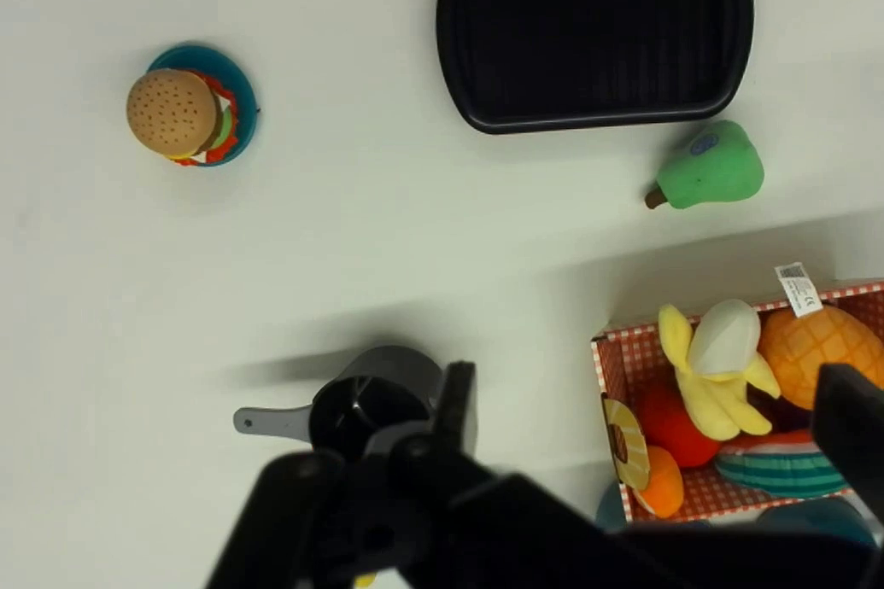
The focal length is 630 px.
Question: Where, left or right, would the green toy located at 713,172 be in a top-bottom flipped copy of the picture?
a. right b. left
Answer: a.

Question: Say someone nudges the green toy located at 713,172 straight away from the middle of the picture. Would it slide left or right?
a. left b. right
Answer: b.

